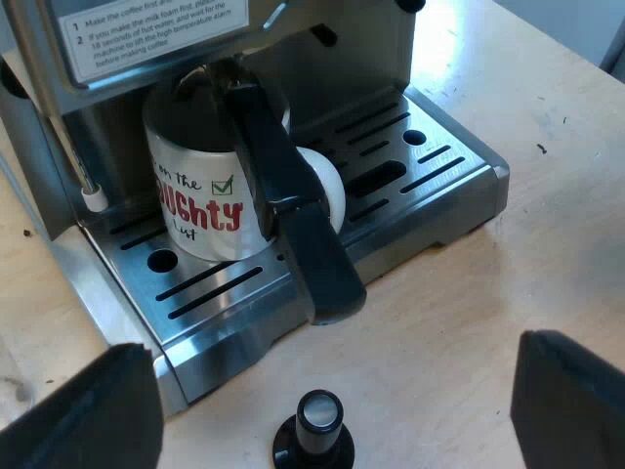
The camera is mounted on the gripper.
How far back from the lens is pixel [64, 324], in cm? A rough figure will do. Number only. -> 41
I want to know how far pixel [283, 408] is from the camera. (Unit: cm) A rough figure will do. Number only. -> 38
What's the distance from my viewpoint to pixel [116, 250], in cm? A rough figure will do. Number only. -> 38
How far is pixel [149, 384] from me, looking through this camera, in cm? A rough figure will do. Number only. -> 11
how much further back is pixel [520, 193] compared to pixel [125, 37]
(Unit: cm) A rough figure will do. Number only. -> 32
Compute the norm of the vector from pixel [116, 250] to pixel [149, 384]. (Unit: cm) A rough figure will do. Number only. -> 28
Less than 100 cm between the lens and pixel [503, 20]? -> yep
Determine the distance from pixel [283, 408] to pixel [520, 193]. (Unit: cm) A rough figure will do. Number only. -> 28
